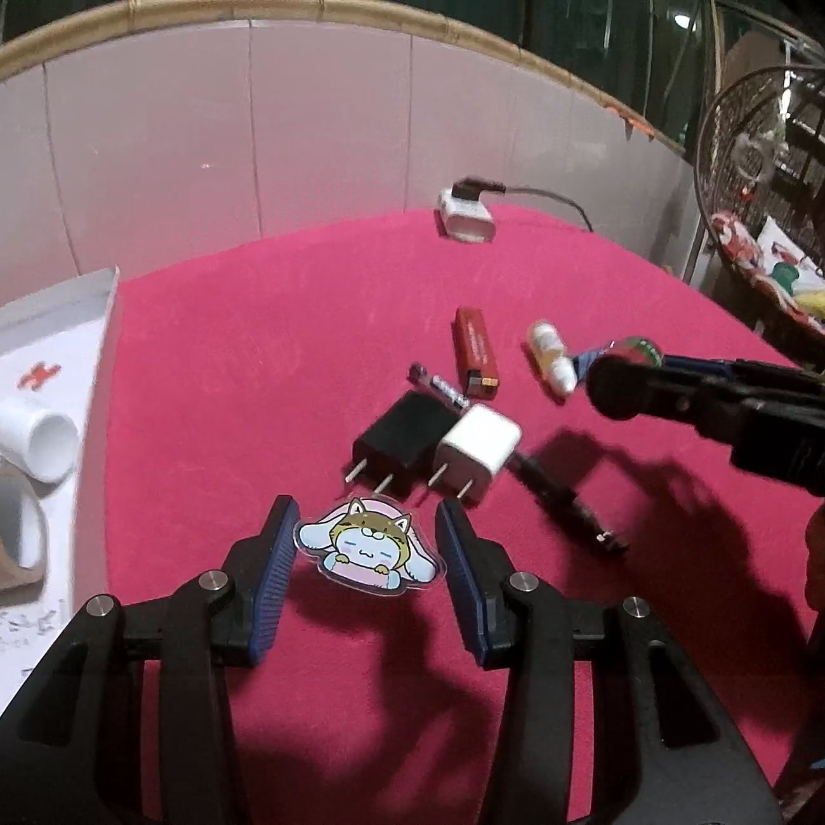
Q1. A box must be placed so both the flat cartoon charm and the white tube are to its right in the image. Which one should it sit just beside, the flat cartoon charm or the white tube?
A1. The white tube

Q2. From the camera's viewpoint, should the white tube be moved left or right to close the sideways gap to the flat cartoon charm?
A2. Right

